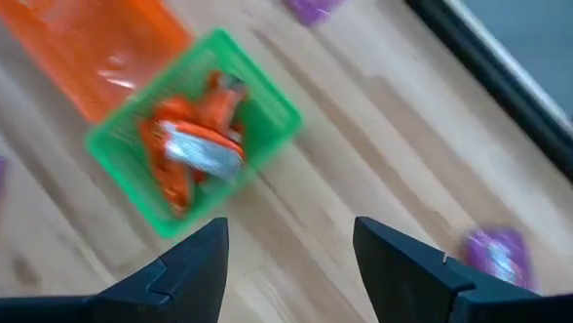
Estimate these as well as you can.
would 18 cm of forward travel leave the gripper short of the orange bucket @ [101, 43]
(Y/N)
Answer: Y
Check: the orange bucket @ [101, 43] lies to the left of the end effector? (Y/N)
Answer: Y
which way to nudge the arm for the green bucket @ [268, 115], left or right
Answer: left
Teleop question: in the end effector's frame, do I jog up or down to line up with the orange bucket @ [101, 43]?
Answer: up
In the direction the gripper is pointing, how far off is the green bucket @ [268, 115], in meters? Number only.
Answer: 0.219
